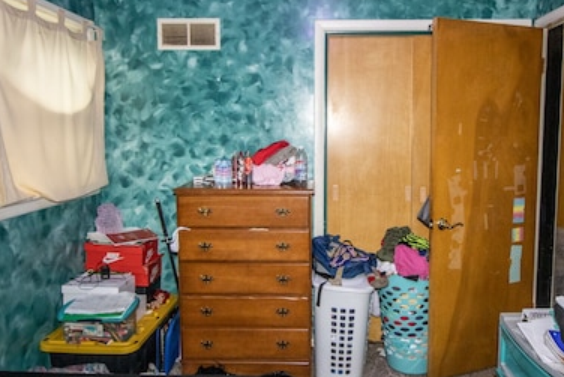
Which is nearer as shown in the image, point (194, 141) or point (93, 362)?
point (93, 362)

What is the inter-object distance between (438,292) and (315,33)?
1.95 metres

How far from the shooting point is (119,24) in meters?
3.33

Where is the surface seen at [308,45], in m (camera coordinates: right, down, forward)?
(0.20, -1.04, 3.24)

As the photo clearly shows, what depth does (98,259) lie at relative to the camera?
10.1 ft

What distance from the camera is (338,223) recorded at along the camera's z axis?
3.39m

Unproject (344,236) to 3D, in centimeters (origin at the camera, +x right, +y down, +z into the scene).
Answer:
(48, 36, 340)

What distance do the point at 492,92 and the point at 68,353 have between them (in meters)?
2.95

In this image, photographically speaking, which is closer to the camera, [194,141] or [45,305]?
[45,305]

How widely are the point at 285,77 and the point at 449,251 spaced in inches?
65.1

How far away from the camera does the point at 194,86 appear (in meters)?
3.34

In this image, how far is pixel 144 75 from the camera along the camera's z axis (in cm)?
336

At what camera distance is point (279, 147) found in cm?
308

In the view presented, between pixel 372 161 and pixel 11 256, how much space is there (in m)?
2.32

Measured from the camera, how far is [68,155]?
279 cm

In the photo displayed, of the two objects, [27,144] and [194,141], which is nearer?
[27,144]

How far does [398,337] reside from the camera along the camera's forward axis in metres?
2.98

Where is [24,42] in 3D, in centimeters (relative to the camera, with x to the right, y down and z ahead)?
(-134, -77, 243)

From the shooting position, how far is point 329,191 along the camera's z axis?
3.37 meters

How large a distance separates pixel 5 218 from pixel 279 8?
2.17m

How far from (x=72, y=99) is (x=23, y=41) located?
1.57ft
